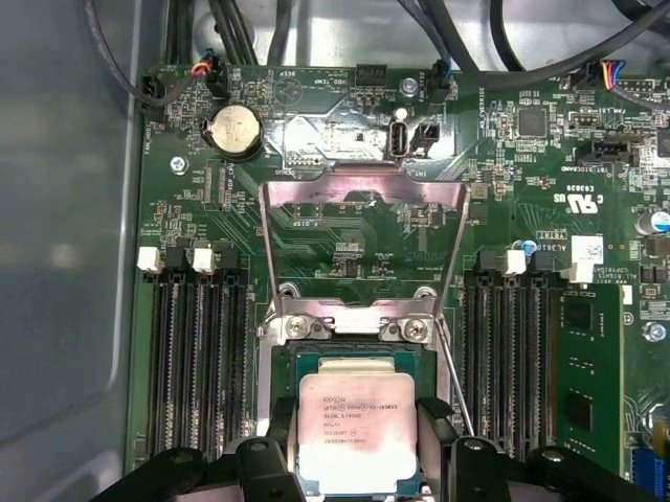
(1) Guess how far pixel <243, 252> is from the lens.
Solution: ~16.9 centimetres
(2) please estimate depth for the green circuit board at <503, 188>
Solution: ~16.9 centimetres
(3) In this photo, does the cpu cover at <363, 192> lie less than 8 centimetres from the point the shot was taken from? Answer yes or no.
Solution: No
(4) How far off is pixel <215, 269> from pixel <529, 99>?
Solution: ~14.6 centimetres
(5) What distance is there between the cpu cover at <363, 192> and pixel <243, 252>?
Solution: ~5.5 centimetres
